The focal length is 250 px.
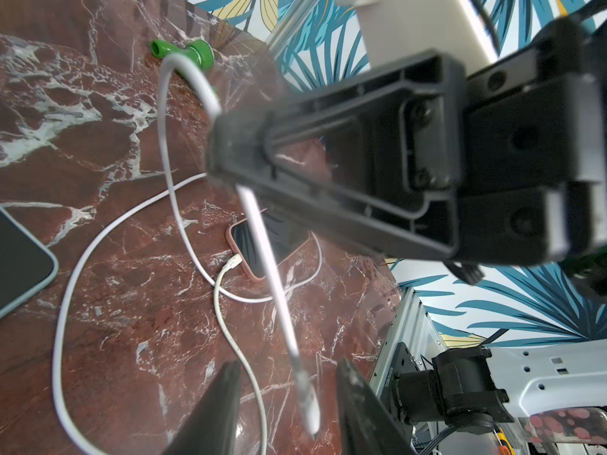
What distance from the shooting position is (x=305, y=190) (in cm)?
7.5

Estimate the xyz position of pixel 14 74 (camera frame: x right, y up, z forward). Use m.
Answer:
(-0.256, 0.127, 0.207)

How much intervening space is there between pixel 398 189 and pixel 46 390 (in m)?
0.23

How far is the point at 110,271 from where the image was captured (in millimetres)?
203

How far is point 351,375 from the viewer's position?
0.08 meters

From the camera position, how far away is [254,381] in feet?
0.84

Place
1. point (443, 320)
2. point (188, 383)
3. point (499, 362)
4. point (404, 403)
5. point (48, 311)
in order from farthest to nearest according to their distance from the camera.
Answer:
point (443, 320) > point (404, 403) > point (499, 362) > point (188, 383) > point (48, 311)

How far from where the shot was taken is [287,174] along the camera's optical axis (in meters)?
0.07

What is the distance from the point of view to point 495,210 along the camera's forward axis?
8.0 cm

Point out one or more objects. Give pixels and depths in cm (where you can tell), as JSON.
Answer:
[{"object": "red marble tabletop", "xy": [120, 335], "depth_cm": 19.2}, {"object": "pink-cased phone", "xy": [289, 237]}, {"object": "white charging cable", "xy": [272, 275]}]

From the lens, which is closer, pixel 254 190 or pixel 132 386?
pixel 254 190

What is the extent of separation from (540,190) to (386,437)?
71mm

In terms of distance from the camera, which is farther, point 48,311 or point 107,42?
point 107,42

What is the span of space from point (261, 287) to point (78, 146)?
0.763 feet

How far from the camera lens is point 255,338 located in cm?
28.3

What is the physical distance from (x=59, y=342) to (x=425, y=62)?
25.1cm

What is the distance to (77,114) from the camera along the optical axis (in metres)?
0.23

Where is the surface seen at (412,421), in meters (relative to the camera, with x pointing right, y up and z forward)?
(0.167, -0.281, 0.407)
